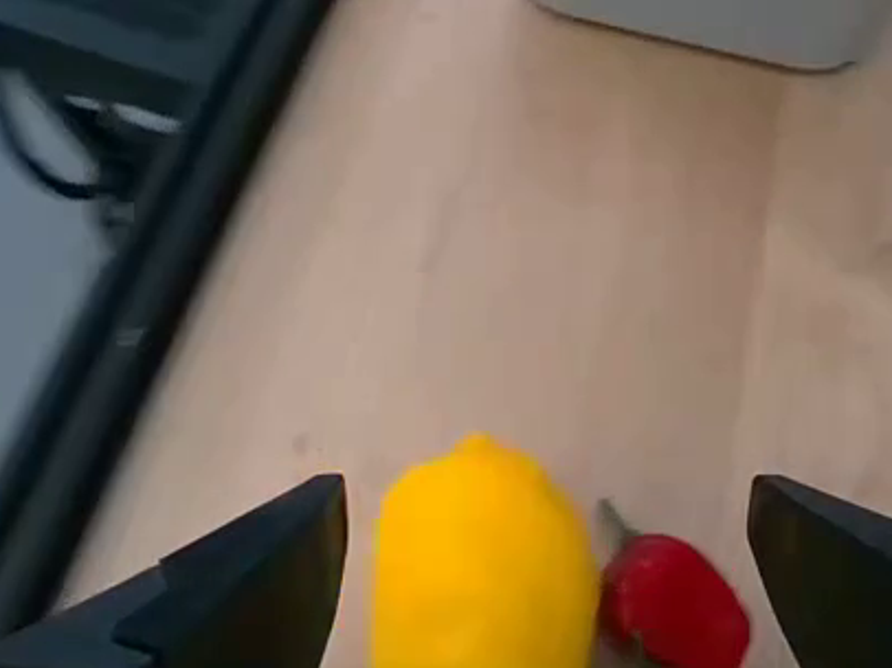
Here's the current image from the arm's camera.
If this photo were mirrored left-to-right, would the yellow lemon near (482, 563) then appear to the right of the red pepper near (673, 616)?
Yes

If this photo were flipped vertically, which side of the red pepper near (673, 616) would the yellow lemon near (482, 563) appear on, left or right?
Left

